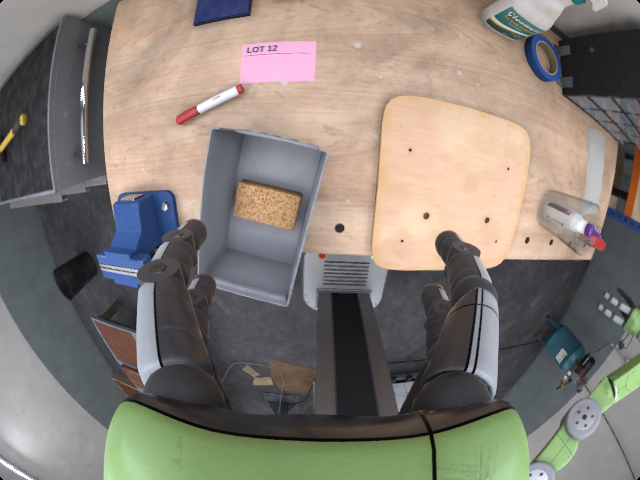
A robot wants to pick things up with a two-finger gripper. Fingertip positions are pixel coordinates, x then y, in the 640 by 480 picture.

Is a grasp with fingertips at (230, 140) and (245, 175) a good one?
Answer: No

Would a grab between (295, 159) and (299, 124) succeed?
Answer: Yes

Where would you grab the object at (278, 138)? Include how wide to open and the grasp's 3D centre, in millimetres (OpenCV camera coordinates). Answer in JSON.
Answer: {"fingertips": [[269, 120], [285, 155]], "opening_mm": 61, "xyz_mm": [-64, -155, 336]}

